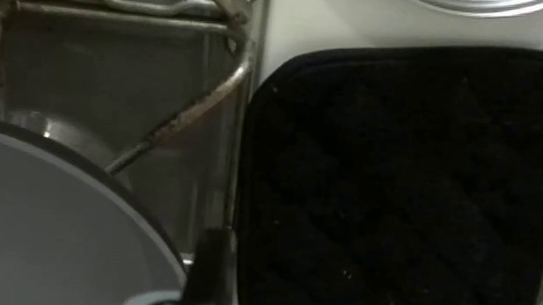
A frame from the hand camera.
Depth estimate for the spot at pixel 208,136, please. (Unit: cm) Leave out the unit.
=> 33.0
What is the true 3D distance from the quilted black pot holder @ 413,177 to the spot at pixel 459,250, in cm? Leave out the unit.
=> 5.4
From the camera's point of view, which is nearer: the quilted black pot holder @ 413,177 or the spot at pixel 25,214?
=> spot at pixel 25,214
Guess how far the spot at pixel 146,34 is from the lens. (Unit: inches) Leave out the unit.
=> 11.9
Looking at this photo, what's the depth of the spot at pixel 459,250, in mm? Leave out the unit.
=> 341
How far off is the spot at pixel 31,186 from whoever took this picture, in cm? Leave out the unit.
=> 24.9
